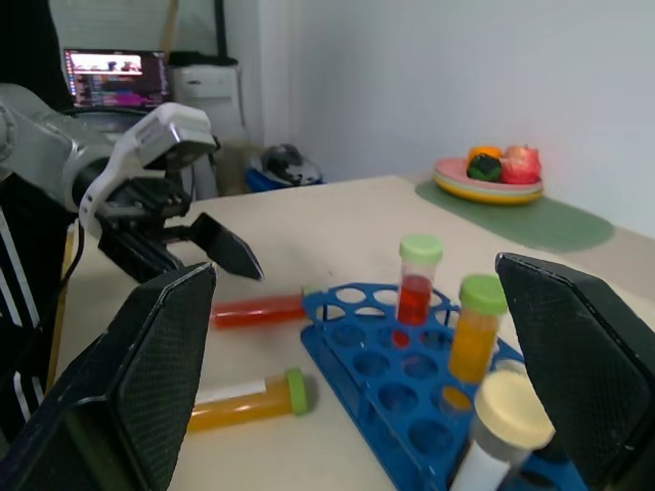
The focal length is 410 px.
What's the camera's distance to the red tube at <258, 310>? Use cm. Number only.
40.4

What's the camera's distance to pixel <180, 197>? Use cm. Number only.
31.0

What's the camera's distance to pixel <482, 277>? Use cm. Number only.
27.9

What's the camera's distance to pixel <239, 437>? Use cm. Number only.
29.2

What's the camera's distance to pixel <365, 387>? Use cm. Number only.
28.5

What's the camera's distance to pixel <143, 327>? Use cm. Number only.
6.6

